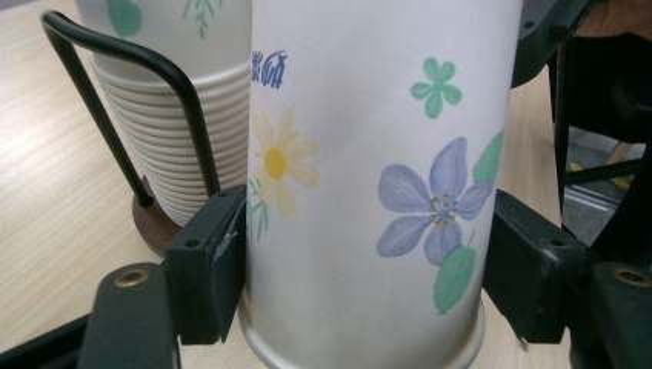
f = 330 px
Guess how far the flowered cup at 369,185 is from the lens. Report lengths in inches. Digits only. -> 2.0
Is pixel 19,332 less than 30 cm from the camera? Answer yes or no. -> Yes
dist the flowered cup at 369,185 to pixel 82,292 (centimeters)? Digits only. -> 19.6
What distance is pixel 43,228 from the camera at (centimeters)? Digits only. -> 20.1
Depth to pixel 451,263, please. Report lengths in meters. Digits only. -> 0.058
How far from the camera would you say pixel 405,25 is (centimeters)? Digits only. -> 4.5
